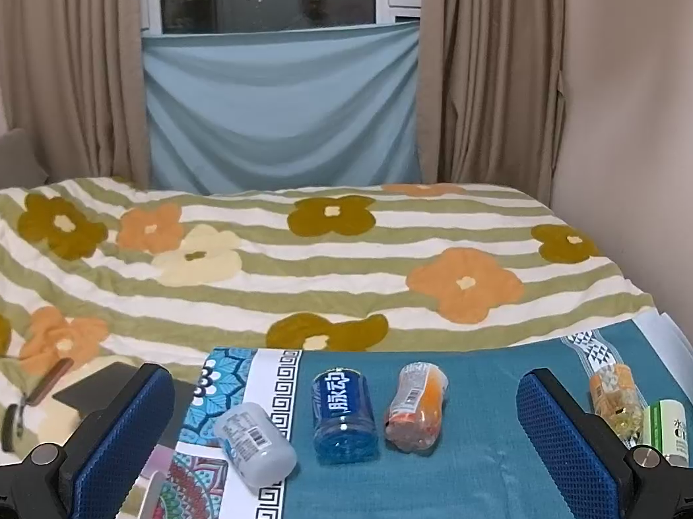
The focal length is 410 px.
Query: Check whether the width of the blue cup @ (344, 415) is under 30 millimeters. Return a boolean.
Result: false
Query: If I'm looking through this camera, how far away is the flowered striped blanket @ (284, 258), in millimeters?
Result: The camera sees the flowered striped blanket @ (284, 258) at a depth of 1040 millimeters.
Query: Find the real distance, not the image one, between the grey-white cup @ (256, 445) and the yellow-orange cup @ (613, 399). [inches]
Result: The distance separating the grey-white cup @ (256, 445) and the yellow-orange cup @ (613, 399) is roughly 15.1 inches.
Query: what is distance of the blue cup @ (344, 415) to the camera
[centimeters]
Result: Seen from the camera, the blue cup @ (344, 415) lies at a depth of 37.1 centimeters.
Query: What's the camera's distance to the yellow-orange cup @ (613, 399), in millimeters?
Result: In this image, the depth of the yellow-orange cup @ (613, 399) is roughly 365 millimeters.
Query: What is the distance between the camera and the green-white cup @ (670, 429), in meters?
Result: The depth of the green-white cup @ (670, 429) is 0.305 meters.
